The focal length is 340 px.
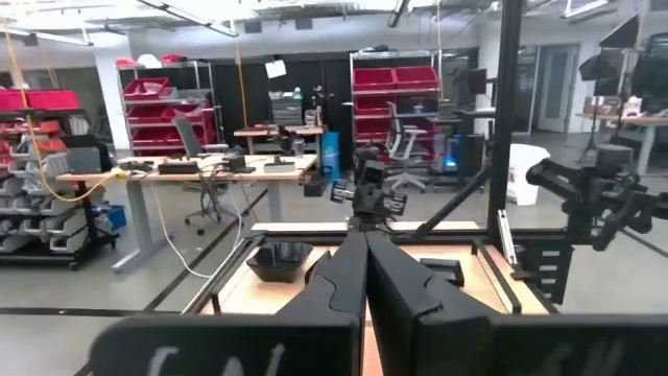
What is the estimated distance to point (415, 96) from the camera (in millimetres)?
3848

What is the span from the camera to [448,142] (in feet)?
12.635

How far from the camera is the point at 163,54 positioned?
463.8 centimetres

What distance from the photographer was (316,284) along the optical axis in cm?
7.1

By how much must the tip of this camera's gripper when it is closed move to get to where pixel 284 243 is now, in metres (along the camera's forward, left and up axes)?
(0.487, 0.103, -0.074)

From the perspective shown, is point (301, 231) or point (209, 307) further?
point (301, 231)

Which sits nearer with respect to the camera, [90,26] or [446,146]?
[446,146]

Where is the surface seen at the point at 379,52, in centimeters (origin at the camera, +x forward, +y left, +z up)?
(385.0, -48.5, 158.1)

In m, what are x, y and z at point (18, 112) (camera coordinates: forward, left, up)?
(2.254, 2.146, 0.532)

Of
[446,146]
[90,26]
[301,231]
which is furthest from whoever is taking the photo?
[90,26]

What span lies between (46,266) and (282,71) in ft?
9.706

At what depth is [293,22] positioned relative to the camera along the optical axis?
4529 mm

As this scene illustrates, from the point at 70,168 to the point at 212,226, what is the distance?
120.2cm

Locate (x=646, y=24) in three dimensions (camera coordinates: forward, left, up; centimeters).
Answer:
(376.9, -347.7, 187.1)

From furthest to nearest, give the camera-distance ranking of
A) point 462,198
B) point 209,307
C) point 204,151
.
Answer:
point 204,151
point 462,198
point 209,307

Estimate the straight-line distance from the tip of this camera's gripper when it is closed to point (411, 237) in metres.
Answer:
0.883

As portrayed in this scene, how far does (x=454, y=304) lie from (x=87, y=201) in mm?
3254

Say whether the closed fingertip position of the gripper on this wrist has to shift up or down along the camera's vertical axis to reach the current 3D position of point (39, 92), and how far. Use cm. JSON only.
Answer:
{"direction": "up", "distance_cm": 69.7}

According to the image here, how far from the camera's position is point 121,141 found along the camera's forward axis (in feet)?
15.574

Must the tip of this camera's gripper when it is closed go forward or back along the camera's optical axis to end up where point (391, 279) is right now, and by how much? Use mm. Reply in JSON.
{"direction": "back", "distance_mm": 35}

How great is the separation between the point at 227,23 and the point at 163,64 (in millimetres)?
1099

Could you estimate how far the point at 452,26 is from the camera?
421.9cm

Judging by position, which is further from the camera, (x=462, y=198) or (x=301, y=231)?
(x=301, y=231)

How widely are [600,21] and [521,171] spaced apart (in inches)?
116.90

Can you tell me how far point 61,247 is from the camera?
2.520 m

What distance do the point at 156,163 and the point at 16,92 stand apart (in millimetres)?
1012

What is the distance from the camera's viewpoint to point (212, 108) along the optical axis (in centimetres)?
411.0
